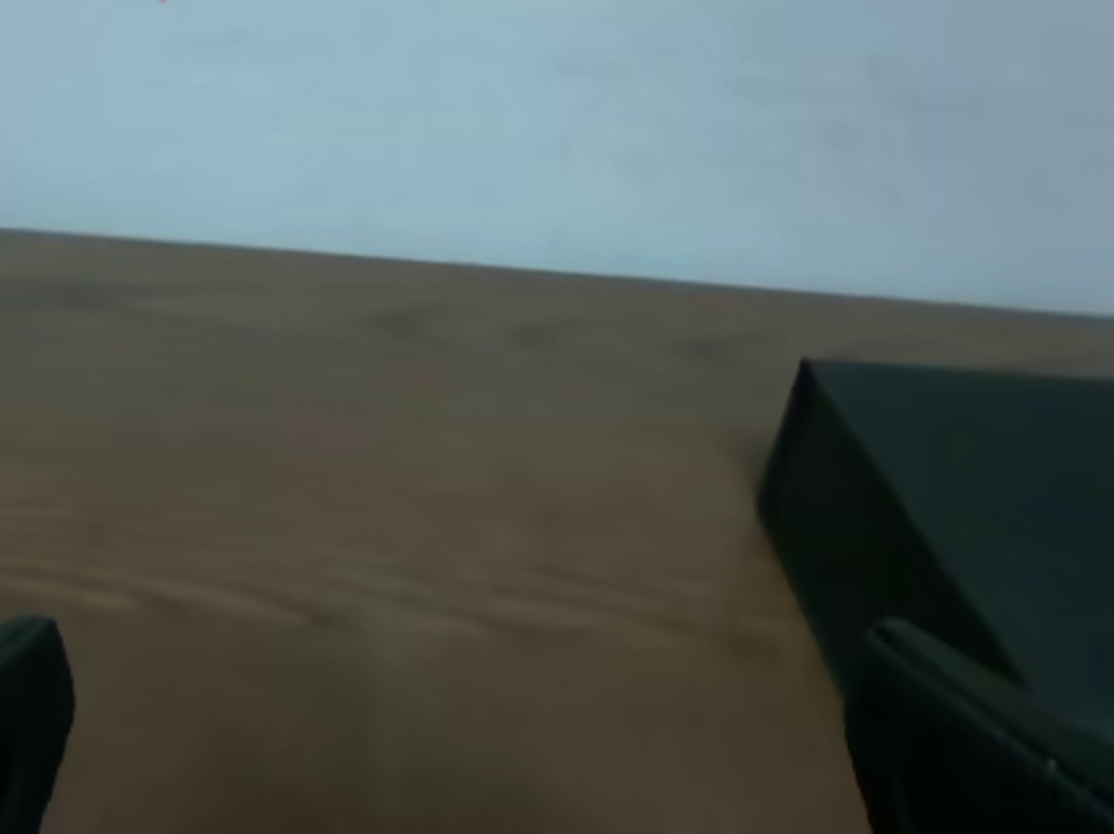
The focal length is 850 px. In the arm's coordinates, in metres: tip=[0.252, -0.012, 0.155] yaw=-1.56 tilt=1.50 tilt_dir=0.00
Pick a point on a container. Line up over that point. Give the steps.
Container: at (1034, 534)
Going straight down, the gripper lands: below the image
Error right in the image ≈ 0.192 m
Error up in the image ≈ 0.138 m
Image right, in the arm's axes = (cos(yaw), sin(yaw)) = (cos(-1.56), sin(-1.56)) = (0.011, -1.000)
Image up, in the arm's axes = (-sin(yaw), cos(yaw)) = (1.000, 0.011)
Move = error right × image right + error up × image up = 0.192 × (0.011, -1.000) + 0.138 × (1.000, 0.011) = (0.140, -0.190) m
Target = tip + move = (0.252, -0.012) + (0.140, -0.190) = (0.392, -0.202) m
Distance to move = √(0.140² + (-0.190)²) = 0.236 m
Lined up before the move (within 0.02 m)? 0.236 ≥ 0.02, so no
